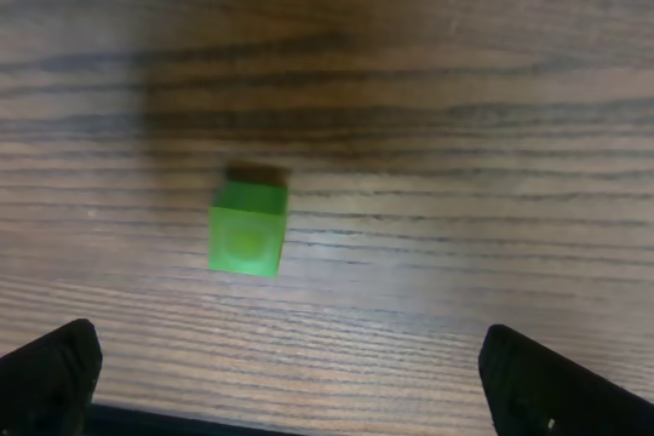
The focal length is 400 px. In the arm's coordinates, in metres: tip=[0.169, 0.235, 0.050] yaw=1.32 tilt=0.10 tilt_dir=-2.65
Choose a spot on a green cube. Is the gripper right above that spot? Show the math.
Green cube: at (247, 211)
Spot straight below the gripper: (303, 227)
Gap right in the picture: about -0.018 m
Gap up in the picture: about 0.017 m
Picture right, in the arm's axes = (cos(yaw), sin(yaw)) = (cos(1.32), sin(1.32)) = (0.248, 0.969)
Picture up, in the arm's axes = (-sin(yaw), cos(yaw)) = (-0.969, 0.248)
Move = gap right * picture right + gap up * picture up = -0.018 * (0.248, 0.969) + 0.017 * (-0.969, 0.248) = (-0.021, -0.013) m
Goal = tip + move = (0.169, 0.235) + (-0.021, -0.013) = (0.148, 0.222) m
Distance to move = sqrt((-0.021)^2 + (-0.013)^2) = 0.025 m
Lined up (within 0.02 m)? 0.025 >= 0.02, so no
